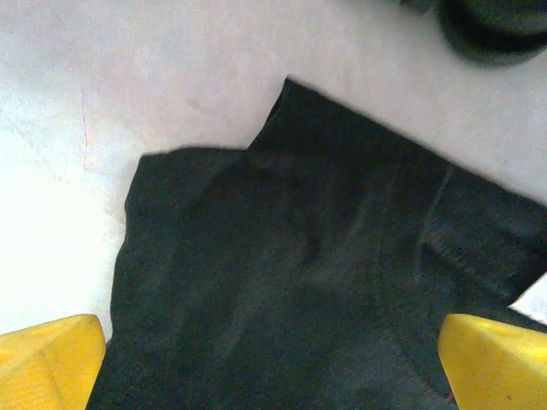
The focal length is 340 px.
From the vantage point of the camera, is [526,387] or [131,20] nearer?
[526,387]

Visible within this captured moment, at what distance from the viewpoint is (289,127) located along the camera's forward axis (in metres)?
0.164

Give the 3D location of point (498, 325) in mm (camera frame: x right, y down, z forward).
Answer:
(56, 29, 81)

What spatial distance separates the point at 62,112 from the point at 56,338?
0.136 metres

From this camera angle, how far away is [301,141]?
0.163 metres

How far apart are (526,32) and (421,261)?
0.112 meters

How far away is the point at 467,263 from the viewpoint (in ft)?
0.548

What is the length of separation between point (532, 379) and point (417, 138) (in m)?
0.137

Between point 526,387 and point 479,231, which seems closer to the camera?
point 526,387

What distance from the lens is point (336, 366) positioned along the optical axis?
16.5 centimetres

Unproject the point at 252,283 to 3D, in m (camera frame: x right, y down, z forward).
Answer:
(-0.008, 0.037, 0.159)

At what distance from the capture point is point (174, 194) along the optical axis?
156 mm

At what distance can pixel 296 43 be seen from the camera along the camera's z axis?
0.174 meters

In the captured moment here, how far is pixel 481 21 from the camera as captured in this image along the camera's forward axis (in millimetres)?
150

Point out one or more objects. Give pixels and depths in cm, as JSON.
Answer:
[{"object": "luggage wheel", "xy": [491, 29], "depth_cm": 15.1}]

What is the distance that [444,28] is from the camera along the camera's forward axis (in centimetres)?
17.3

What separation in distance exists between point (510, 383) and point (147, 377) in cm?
15.3
